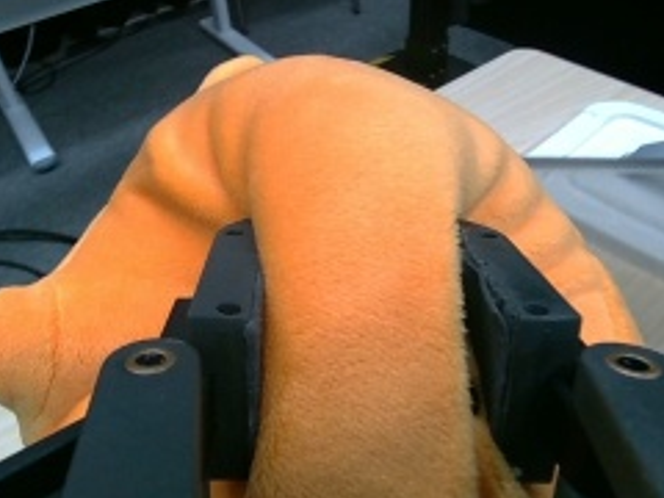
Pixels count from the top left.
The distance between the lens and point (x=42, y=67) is 2.1 m.
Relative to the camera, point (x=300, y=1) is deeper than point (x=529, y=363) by 2.2 m.
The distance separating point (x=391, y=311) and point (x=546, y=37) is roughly 1.6 m.
